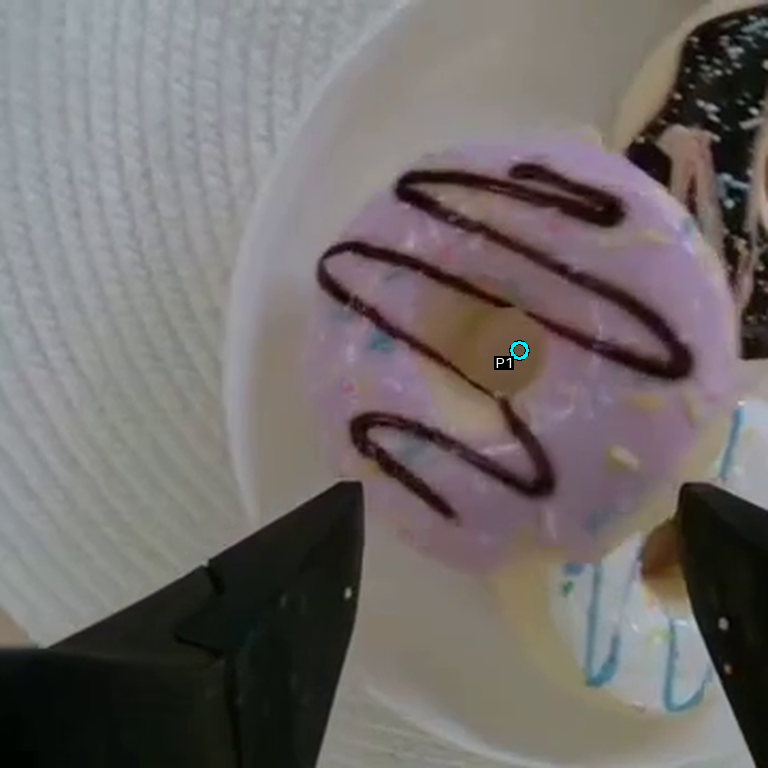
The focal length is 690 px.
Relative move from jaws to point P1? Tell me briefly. About 0.4 cm right, 2.2 cm up and 1.7 cm forward.
